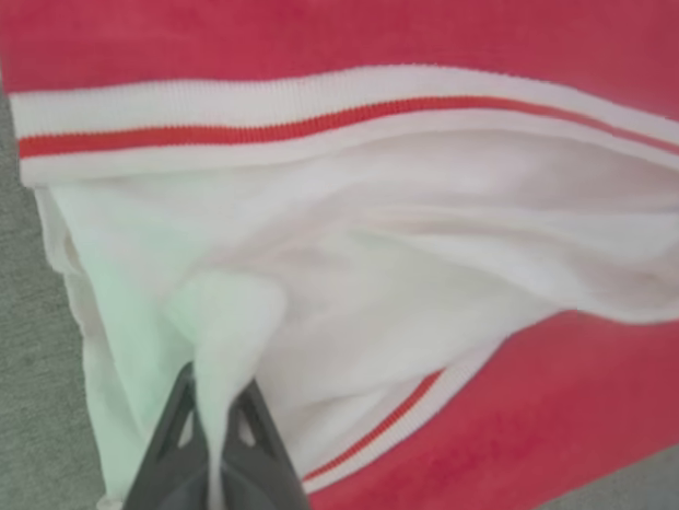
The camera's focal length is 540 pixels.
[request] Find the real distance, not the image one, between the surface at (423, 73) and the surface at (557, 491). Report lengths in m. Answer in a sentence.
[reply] Taking depth into account, the surface at (423, 73) and the surface at (557, 491) are 0.144 m apart.
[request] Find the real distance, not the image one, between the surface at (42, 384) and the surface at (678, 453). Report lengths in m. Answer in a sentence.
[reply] Taking depth into account, the surface at (42, 384) and the surface at (678, 453) are 0.214 m apart.
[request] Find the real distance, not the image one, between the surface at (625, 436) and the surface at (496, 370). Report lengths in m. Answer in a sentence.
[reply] Taking depth into account, the surface at (625, 436) and the surface at (496, 370) are 0.059 m apart.
